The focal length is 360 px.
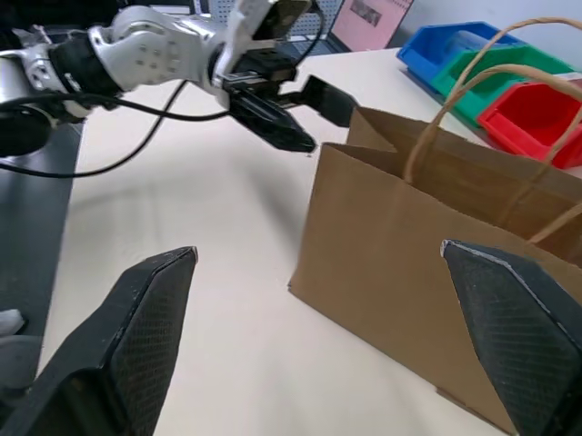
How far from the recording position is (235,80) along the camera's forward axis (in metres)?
0.273

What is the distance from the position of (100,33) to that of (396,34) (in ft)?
2.599

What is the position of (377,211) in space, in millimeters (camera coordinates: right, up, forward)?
(54, 4, 212)

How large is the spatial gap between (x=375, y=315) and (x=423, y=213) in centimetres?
10.5

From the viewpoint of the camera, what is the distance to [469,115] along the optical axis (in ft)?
1.734

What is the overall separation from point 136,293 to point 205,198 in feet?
1.089

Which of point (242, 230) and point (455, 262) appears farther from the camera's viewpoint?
point (242, 230)

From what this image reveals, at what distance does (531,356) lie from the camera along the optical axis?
0.220 feet

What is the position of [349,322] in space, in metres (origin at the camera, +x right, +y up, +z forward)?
(0.052, -0.086, 0.293)

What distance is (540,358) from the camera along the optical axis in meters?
0.065

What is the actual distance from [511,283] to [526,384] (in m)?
0.019

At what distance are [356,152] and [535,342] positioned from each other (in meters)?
0.162

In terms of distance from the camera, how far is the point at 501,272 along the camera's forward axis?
0.250 ft

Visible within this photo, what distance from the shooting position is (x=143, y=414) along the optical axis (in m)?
0.067

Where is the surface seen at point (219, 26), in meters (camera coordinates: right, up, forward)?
(-0.057, 0.162, 0.301)

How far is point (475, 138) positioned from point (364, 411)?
44.5cm

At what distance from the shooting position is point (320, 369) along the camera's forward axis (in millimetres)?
281

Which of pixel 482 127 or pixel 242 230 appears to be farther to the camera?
pixel 482 127

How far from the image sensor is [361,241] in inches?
9.14

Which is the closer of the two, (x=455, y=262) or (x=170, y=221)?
(x=455, y=262)

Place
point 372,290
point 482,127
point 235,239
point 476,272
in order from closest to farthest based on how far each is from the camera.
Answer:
point 476,272 < point 372,290 < point 235,239 < point 482,127

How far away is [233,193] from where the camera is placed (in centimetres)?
40.1

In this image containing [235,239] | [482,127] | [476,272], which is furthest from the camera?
[482,127]
